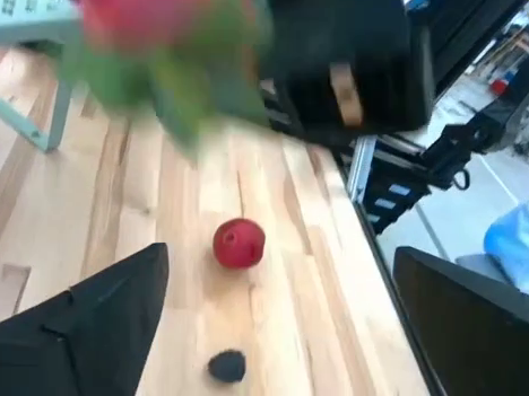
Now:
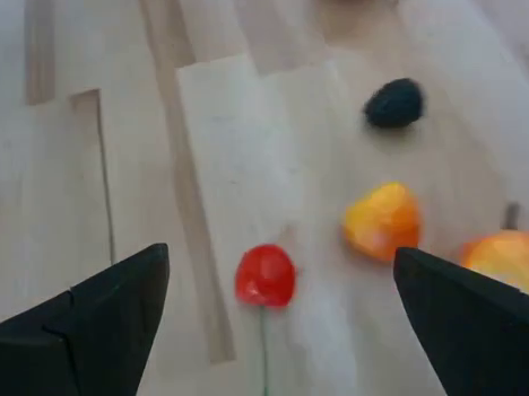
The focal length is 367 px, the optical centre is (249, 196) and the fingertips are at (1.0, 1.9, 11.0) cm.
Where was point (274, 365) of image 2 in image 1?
out of view
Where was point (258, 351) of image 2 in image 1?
out of view
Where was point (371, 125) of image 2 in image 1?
[209, 374]
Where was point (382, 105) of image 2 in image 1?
[220, 367]
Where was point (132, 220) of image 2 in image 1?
out of view
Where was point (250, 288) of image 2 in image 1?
out of view
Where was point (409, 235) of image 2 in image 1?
out of view
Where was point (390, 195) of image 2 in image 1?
out of view
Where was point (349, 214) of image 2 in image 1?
out of view
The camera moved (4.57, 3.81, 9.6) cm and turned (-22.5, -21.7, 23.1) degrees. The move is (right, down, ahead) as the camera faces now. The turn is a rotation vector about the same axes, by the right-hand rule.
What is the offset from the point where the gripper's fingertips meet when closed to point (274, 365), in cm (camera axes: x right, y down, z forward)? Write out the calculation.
Same point in image 1: out of view, so can't triangulate
Estimated depth ≈ 14.1 cm
Right of the camera = (x - centre x) * depth / focal length = (274 - 249) * 14.1 / 367 = 1.0 cm
Down from the camera = (y - centre y) * depth / focal length = (365 - 196) * 14.1 / 367 = 6.5 cm
From the fingertips = (right, down, depth) - fingertips = (1.0, 6.5, 14.1) - (1.0, 1.9, 11.0) = (0.0, 4.6, 3.1) cm
Is that point where the fingertips would close? no
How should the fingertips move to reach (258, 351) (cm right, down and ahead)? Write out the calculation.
Same point in image 1: out of view, so can't triangulate
Estimated depth ≈ 14.4 cm
Right of the camera = (x - centre x) * depth / focal length = (258 - 249) * 14.4 / 367 = 0.4 cm
Down from the camera = (y - centre y) * depth / focal length = (351 - 196) * 14.4 / 367 = 6.1 cm
From the fingertips = (right, down, depth) - fingertips = (0.4, 6.1, 14.4) - (1.0, 1.9, 11.0) = (-0.6, 4.2, 3.4) cm
Is that point where the fingertips would close? no
